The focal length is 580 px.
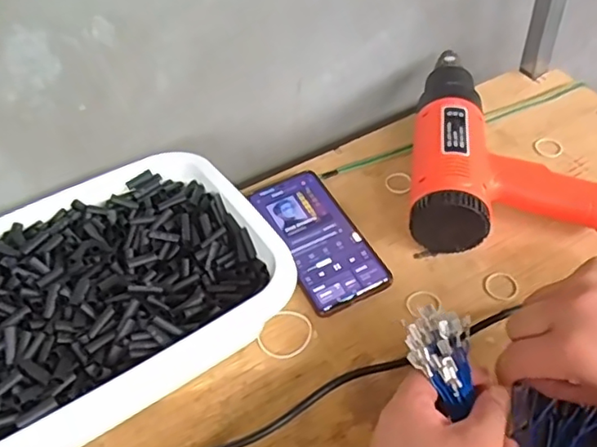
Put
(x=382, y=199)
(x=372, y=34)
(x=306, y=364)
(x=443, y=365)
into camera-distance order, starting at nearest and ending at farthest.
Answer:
1. (x=443, y=365)
2. (x=306, y=364)
3. (x=382, y=199)
4. (x=372, y=34)

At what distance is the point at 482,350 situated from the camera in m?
0.475

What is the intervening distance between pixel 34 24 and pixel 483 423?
0.457m

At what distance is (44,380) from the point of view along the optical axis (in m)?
0.388

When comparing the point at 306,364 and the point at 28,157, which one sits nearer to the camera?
the point at 306,364

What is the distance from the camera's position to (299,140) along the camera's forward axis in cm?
70.6

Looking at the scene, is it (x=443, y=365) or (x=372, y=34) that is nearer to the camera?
(x=443, y=365)

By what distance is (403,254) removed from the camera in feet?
1.793

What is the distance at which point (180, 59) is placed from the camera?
0.578m

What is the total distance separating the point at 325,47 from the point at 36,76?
0.991 feet

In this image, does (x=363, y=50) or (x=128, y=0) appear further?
(x=363, y=50)

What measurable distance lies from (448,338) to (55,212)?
34.9 centimetres

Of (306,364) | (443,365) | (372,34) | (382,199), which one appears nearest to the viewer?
(443,365)

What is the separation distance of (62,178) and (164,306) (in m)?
0.219

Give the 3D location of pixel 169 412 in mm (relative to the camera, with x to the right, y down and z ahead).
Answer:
(-100, 147, 457)

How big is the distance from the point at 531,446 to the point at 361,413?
0.407 ft

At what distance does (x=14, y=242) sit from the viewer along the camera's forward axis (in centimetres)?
47.9

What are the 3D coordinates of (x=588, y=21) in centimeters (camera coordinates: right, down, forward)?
(45.9, -32.0, 90.3)

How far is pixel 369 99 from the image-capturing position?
0.727 m

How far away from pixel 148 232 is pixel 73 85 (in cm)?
15.7

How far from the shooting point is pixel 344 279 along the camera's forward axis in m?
0.520

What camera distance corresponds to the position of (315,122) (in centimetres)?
70.6

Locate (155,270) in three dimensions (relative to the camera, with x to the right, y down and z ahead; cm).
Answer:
(-11.7, 3.9, 48.1)
